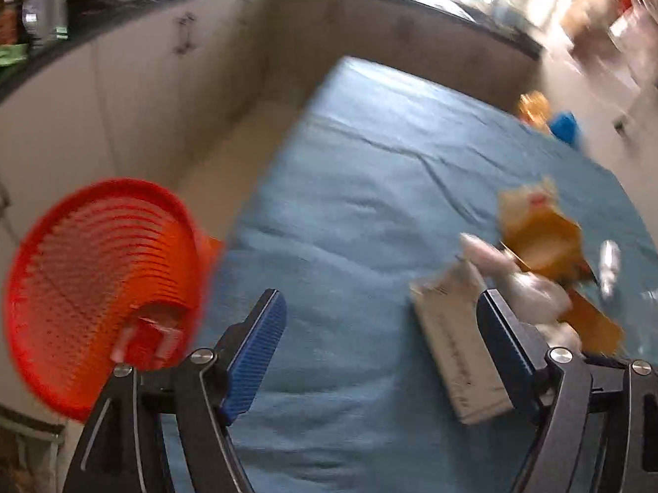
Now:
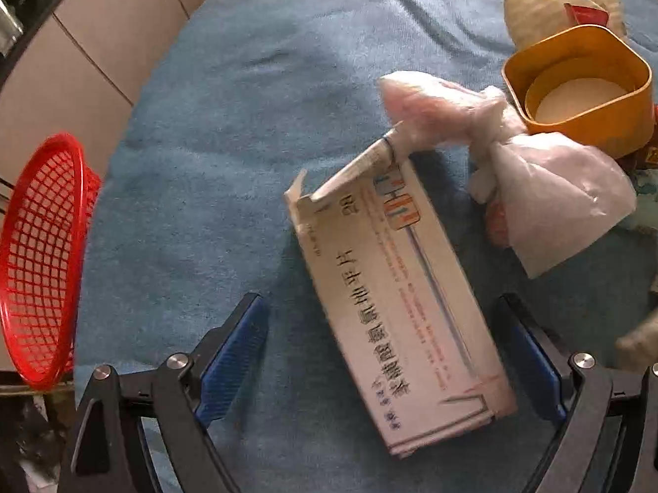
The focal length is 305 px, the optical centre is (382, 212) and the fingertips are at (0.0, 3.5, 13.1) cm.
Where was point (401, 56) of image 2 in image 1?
[441, 218]
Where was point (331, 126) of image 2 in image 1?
[411, 253]
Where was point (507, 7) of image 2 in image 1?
[499, 200]
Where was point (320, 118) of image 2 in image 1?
[403, 247]
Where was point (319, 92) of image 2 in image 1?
[401, 232]
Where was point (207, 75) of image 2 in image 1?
[320, 200]
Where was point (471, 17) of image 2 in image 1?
[473, 195]
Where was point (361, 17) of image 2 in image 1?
[413, 186]
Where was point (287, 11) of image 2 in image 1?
[364, 167]
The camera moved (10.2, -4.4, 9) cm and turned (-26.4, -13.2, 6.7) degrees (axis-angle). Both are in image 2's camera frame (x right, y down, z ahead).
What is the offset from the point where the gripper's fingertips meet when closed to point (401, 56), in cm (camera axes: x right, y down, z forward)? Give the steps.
In image 1: (441, 218)
Lens distortion: large, but it mostly cancels out here
Without the rotation = (441, 218) rotated by (26.4, 13.2, -6.7) degrees = (523, 48)
Disparity in x = 523 - 401 = 122 px
Pixels from centre = 523 - 382 = 141 px
Depth = (focal length * move right - pixels from centre * move ahead) / disparity = (305 * 10.2 - 141 * 9) / 122 = (3111 - 1269) / 122 = 1842 / 122 = 15.1 cm
Right of the camera: about 1.0 cm
Down from the camera: about -8.6 cm
Offset = (right, down, depth) - fingertips = (1.0, -8.6, 15.1) - (0.0, 3.5, 13.1) = (1.0, -12.1, 2.0) cm
Between the fingers? no
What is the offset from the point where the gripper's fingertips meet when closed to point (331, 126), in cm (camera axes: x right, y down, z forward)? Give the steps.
In image 1: (411, 253)
Lens distortion: small
Without the rotation = (411, 253) rotated by (26.4, 13.2, -6.7) degrees = (486, 98)
Disparity in x = 486 - 331 = 155 px
Pixels from centre = 486 - 382 = 104 px
Depth = (focal length * move right - pixels from centre * move ahead) / disparity = (305 * 10.2 - 104 * 9) / 155 = (3111 - 936) / 155 = 2175 / 155 = 14.0 cm
Right of the camera: about -2.4 cm
Down from the camera: about -4.1 cm
Offset = (right, down, depth) - fingertips = (-2.4, -4.1, 14.0) - (0.0, 3.5, 13.1) = (-2.4, -7.6, 0.9) cm
Between the fingers? no
